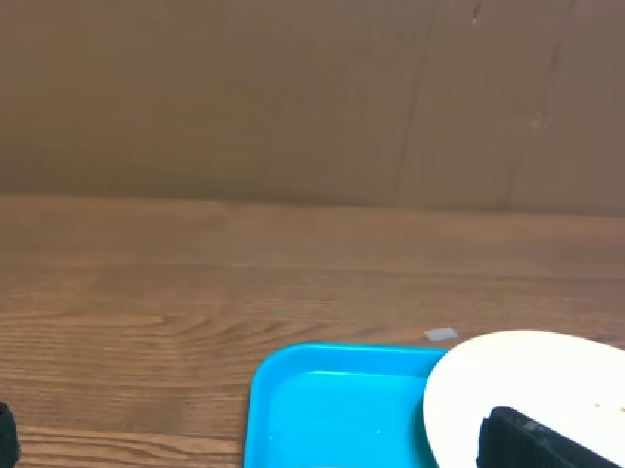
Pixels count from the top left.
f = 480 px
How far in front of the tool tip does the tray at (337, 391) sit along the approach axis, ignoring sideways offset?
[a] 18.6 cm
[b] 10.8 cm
[a] 18.6 cm
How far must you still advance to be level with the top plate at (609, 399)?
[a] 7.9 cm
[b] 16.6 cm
[b] 16.6 cm
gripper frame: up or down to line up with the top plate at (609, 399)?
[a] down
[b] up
[a] down
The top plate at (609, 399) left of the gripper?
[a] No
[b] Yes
[a] No
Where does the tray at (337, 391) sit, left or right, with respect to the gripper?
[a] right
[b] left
[a] right
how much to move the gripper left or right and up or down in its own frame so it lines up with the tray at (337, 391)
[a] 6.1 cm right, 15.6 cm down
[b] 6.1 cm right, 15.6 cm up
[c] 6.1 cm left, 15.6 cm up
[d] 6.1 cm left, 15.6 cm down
[a] 6.1 cm right, 15.6 cm down
